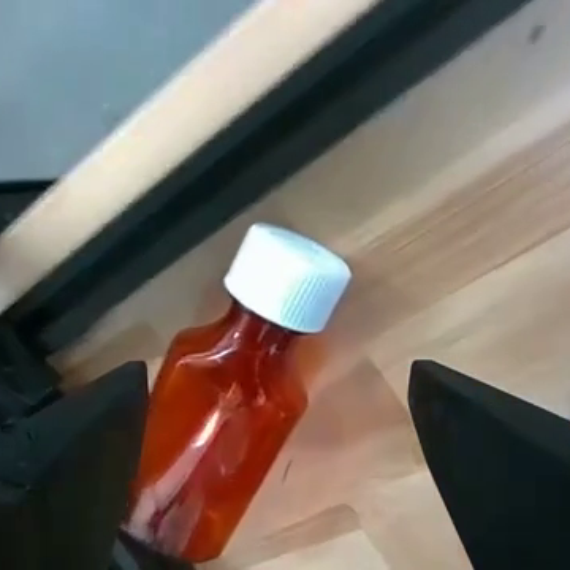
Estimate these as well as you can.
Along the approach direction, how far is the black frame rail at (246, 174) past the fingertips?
3.9cm.
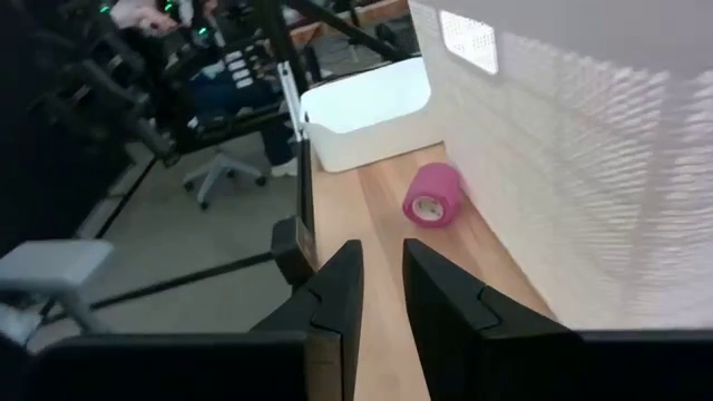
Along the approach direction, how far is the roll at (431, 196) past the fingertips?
22.1cm.
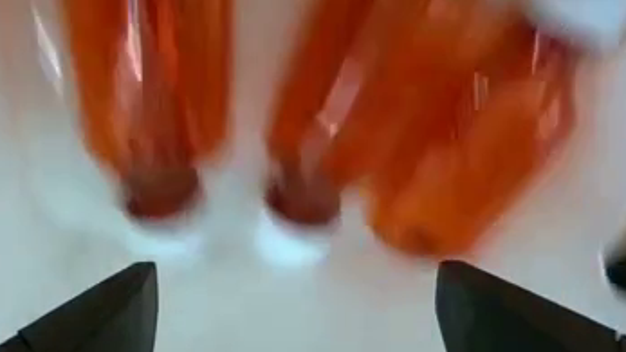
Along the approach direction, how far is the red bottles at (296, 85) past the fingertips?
8.3cm.
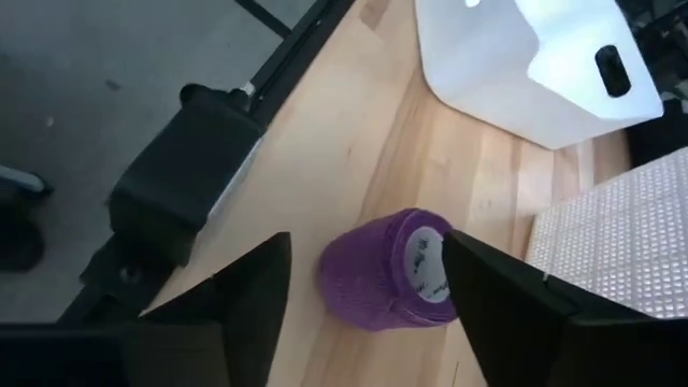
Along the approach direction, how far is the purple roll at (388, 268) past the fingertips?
1.2cm.
